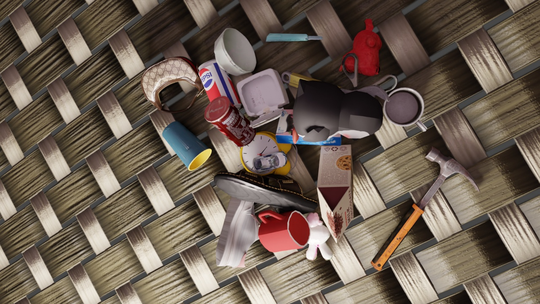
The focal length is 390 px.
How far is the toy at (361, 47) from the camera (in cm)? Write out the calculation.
Opposite edges: (371, 19), (360, 74)
True size ~ 12.8 cm
Size in the image = sqrt((371 - 360)**2 + (74 - 19)**2) = 56 px
Depth = focal length * true size / size in the image = 390 * 12.8 / 56 = 89.1 cm
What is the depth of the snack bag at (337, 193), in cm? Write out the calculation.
Opposite edges: (333, 146), (336, 242)
True size ~ 21.2 cm
Size in the image = sqrt((336 - 333)**2 + (242 - 146)**2) = 96 px
Depth = focal length * true size / size in the image = 390 * 21.2 / 96 = 86.1 cm
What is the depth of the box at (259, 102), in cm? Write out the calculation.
Opposite edges: (254, 73), (273, 120)
True size ~ 12.0 cm
Size in the image = sqrt((273 - 254)**2 + (120 - 73)**2) = 51 px
Depth = focal length * true size / size in the image = 390 * 12.0 / 51 = 91.8 cm
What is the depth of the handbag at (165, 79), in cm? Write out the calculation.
Opposite edges: (140, 84), (202, 84)
True size ~ 16.3 cm
Size in the image = 202 - 140 = 62 px
Depth = focal length * true size / size in the image = 390 * 16.3 / 62 = 102.5 cm
